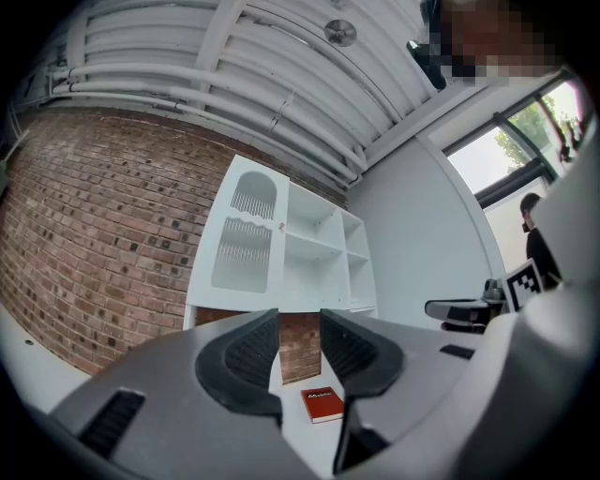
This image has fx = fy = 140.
What depth does the camera see point [356, 127] at? Roughly is fine. Don't use digits.
=> One hundred twenty-eight centimetres.
What's the distance from my viewpoint to point [188, 243]? Roughly is fine. Don't use digits.
=> Sixty-four centimetres.
Which is further off, point [347, 149] or point [325, 306]?
=> Point [347, 149].
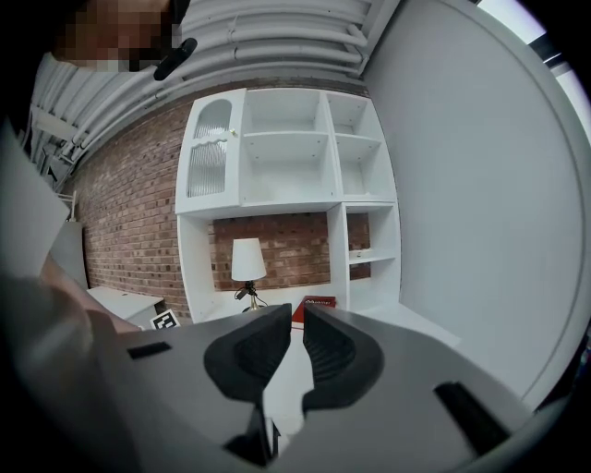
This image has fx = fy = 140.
What depth does the camera see point [406, 242] at? Roughly is fine. Don't use digits.
=> Eighty-six centimetres.
What's the distance from my viewpoint to point [337, 112]? Roughly is fine. Don't use digits.
=> Sixty-nine centimetres.
Which is further off, point [384, 208] or point [199, 202]?
=> Point [384, 208].
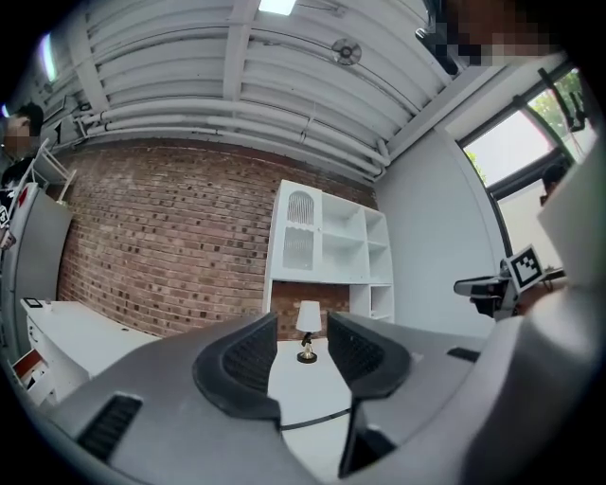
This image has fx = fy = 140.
What depth does the camera see point [193, 328] at? Roughly is fine. Don't use digits.
=> Seventy-seven centimetres.
What's the distance from my viewpoint to point [324, 356]? Roughly is fine. Don't use digits.
=> Eighty-one centimetres.
Which is further off, point [343, 139] or point [188, 278]?
=> Point [343, 139].
